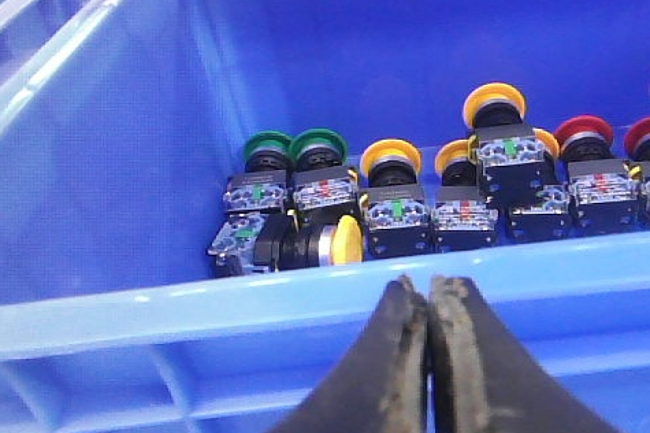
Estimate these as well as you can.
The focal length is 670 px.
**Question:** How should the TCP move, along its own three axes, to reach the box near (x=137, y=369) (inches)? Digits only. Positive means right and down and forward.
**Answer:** (-2.5, +0.8, +1.1)

